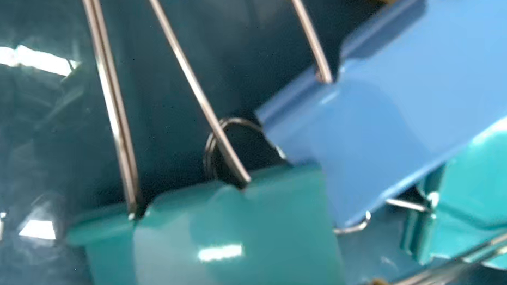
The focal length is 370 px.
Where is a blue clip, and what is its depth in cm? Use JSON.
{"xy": [448, 60], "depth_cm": 6.9}
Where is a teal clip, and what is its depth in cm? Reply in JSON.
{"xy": [226, 253], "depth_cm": 7.6}
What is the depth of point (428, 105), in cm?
7.3
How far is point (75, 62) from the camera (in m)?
0.073
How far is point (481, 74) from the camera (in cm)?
7.0
